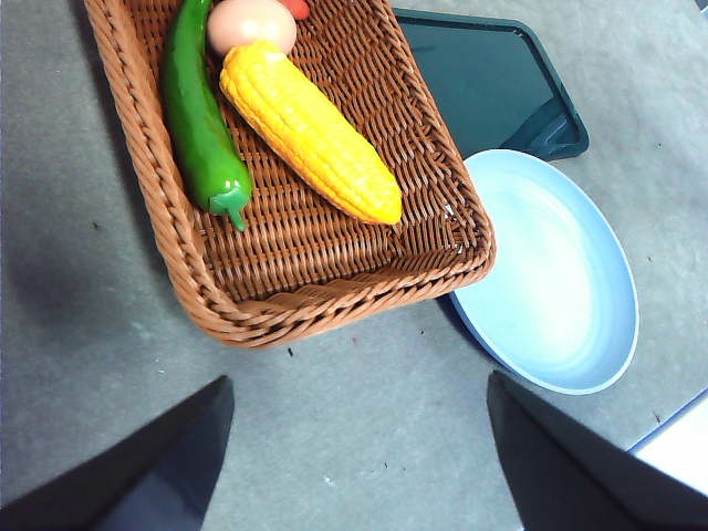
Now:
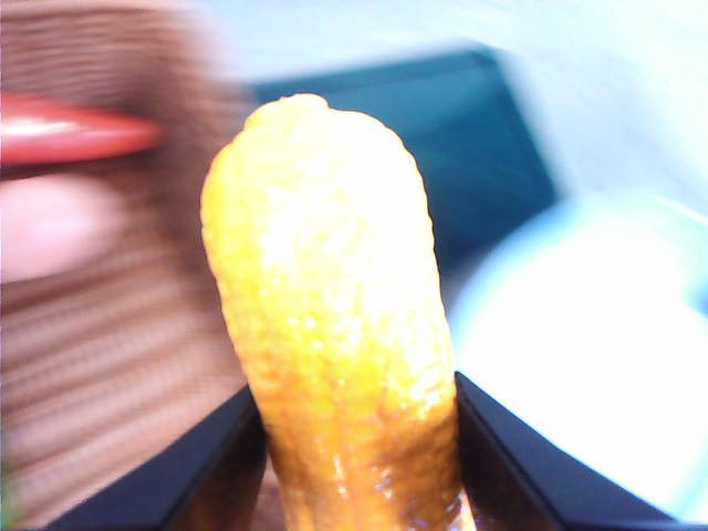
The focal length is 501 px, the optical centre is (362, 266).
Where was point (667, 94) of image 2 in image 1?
[649, 92]
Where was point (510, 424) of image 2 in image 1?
on the gripper
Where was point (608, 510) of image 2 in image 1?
on the gripper
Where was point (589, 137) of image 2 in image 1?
[594, 105]
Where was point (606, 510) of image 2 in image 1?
on the gripper
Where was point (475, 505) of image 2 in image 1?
on the gripper
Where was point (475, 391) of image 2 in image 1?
on the gripper
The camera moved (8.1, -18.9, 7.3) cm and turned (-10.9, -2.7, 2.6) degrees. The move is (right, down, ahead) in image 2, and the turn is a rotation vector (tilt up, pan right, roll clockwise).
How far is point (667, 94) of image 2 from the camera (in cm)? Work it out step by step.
In image 1: (649, 92)
Lens distortion: small
Corrected for the turn = (649, 92) rotated by (10.9, 2.7, -2.6) degrees = (699, -47)
Disparity in y = -47 - 94 = -141 px
Pixels from centre = -47 - 266 = -313 px
Depth = (focal length * move down - pixels from centre * move ahead) / disparity = (501 * (-18.9) - (-313) * 7.3) / (-141) = (-9468.9 - (-2284.9)) / (-141) = -7184 / (-141) = 51.0 cm
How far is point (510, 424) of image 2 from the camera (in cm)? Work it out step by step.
In image 1: it moves with the camera, so can't triangulate
Depth by eye ≈ 9.3 cm
